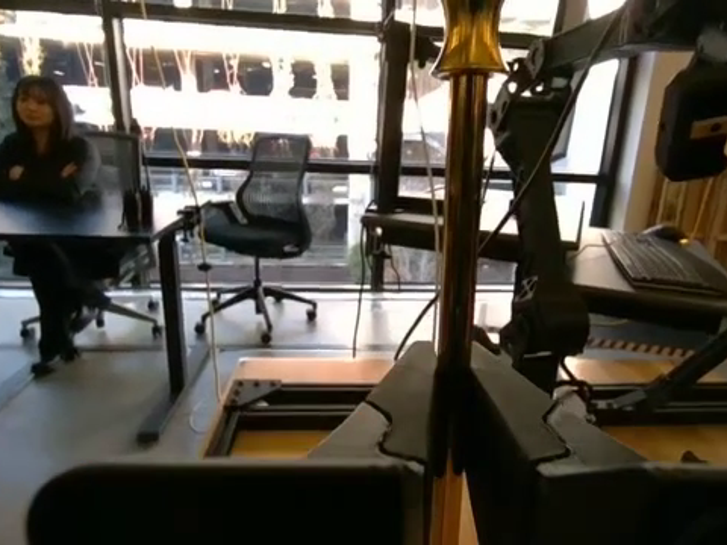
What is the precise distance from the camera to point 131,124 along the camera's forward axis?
3084 mm

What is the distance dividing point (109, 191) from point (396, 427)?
2682 mm

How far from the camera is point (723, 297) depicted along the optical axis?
33.85 inches

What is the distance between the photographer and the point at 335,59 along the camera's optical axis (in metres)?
3.08

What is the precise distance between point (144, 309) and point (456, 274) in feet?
9.93

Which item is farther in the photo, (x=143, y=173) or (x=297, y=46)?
(x=297, y=46)

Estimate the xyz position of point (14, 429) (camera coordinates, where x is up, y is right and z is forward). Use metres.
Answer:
(-0.593, -1.313, 1.920)

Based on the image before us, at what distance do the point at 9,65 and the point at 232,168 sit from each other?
131.8 centimetres

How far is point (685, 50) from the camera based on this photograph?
1.215 feet

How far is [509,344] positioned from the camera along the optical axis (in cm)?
58.4

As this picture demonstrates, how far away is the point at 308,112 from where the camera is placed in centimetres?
314.7

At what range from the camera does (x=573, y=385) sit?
596mm

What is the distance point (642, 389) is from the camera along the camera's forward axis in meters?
0.61

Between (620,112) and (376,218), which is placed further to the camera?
(620,112)

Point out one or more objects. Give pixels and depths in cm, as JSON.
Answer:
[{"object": "seated person", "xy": [43, 167], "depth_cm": 223.2}]

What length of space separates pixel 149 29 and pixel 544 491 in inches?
137.54

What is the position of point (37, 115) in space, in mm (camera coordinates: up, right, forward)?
(689, -1430, 2245)

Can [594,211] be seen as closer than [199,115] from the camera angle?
No
